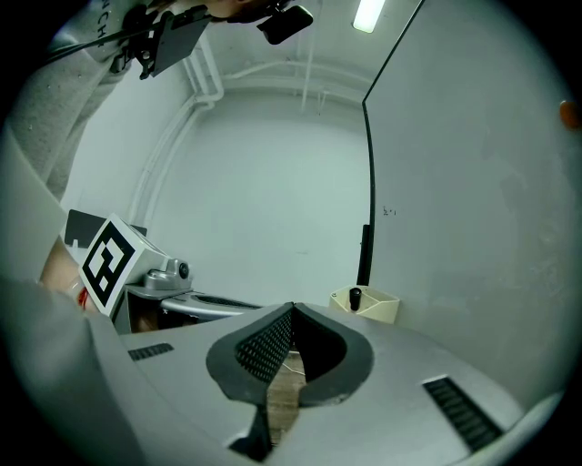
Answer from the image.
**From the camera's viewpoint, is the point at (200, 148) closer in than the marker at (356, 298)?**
No.

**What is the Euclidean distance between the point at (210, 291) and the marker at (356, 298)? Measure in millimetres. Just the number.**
1653

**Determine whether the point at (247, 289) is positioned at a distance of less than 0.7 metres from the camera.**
No.

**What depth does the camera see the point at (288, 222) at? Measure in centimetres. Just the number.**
147.6

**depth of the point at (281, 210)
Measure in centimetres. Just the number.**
149.0

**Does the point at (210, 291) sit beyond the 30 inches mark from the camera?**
Yes.

